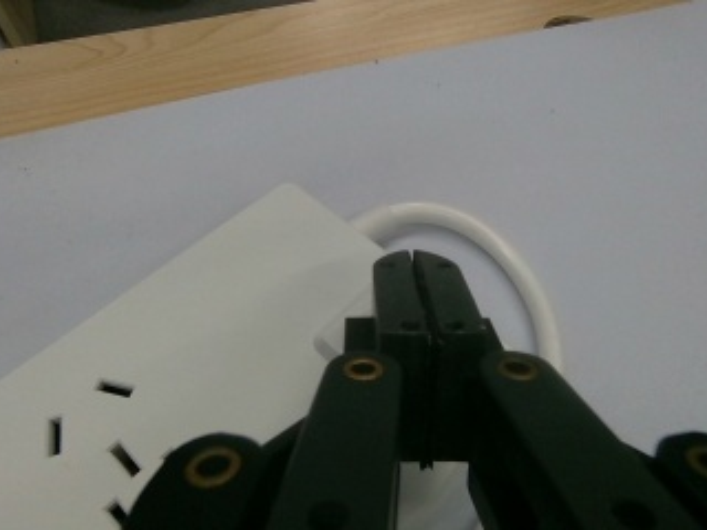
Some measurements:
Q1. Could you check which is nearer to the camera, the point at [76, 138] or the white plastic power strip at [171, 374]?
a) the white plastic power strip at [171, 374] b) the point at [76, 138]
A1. a

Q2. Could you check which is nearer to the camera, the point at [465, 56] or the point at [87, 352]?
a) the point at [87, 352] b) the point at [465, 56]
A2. a

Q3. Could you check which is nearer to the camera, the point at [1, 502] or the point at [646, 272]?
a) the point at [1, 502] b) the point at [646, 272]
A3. a

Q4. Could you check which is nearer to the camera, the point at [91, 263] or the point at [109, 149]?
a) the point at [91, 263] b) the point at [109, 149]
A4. a

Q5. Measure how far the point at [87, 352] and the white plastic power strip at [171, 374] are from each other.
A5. 2 cm

